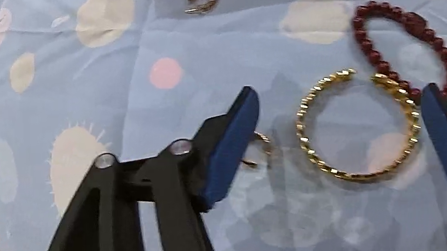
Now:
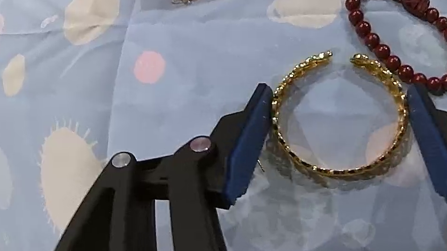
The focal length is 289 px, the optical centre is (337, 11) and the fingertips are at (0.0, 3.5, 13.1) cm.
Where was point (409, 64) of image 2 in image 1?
[407, 80]
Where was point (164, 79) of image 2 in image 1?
[180, 86]
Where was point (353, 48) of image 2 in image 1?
[357, 64]
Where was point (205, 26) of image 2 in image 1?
[220, 37]
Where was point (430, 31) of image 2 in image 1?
[427, 50]
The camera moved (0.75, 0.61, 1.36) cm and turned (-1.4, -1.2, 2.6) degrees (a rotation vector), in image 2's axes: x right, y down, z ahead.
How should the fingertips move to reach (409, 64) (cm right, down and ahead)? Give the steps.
In image 1: (407, 80)
Lens distortion: small
Without the rotation = (407, 80) rotated by (1.4, 1.2, -2.6) degrees = (416, 70)
Disparity in x = 416 − 409 = 7 px, too small to triangulate
Estimated depth ≈ 13.9 cm
Right of the camera = (x − centre x) × depth ÷ focal length = (409 − 337) × 13.9 ÷ 289 = 3.5 cm
Down from the camera = (y − centre y) × depth ÷ focal length = (64 − 11) × 13.9 ÷ 289 = 2.5 cm
From the fingertips = (right, down, depth) − fingertips = (3.5, 2.5, 13.9) − (0.0, 3.5, 13.1) = (3.5, -1.0, 0.8) cm
Between the fingers? maybe
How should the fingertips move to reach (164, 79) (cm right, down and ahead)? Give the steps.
In image 1: (180, 86)
Lens distortion: too large to triangulate
Estimated depth ≈ 12.1 cm
Right of the camera ≈ -8.6 cm
Down from the camera ≈ 3.4 cm
From the fingertips = (right, down, depth) − fingertips = (-8.6, 3.4, 12.1) − (0.0, 3.5, 13.1) = (-8.6, -0.1, -1.0) cm
Between the fingers? no
